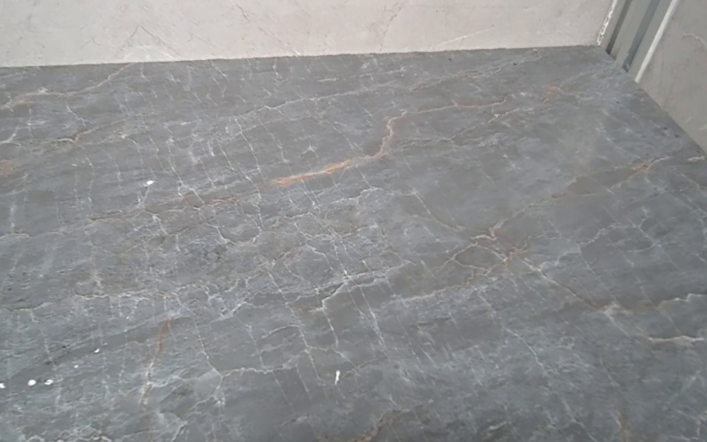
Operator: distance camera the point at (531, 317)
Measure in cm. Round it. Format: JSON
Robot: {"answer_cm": 23}
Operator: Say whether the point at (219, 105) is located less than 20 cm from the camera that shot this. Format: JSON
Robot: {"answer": false}
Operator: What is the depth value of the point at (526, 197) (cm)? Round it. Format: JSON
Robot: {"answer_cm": 30}
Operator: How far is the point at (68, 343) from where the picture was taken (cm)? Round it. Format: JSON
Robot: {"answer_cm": 21}
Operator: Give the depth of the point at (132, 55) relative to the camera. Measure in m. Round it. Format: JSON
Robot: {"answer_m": 0.41}
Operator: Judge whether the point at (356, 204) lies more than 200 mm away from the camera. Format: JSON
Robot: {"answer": true}
